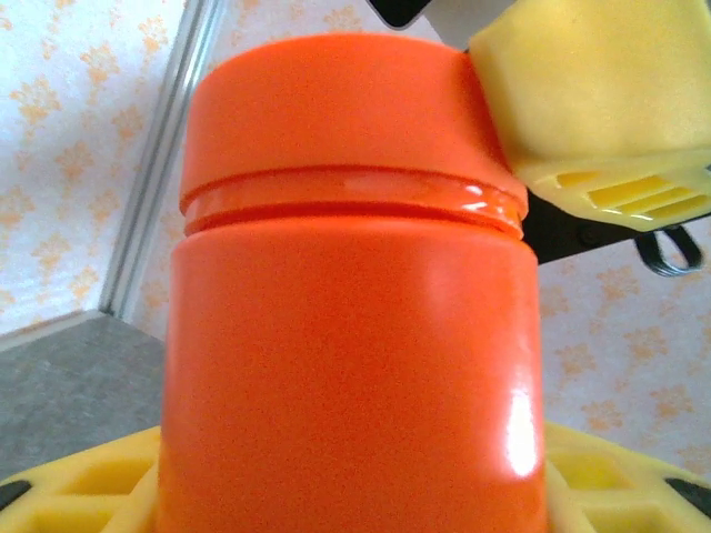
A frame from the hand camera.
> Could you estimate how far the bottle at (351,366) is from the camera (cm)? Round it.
About 5cm.
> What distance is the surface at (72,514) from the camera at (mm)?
Depth: 57mm.
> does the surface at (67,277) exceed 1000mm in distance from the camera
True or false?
false
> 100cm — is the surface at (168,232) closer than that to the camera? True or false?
true
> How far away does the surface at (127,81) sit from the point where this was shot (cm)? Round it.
Around 57cm.
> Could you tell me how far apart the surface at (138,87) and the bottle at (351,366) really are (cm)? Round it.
approx 67cm
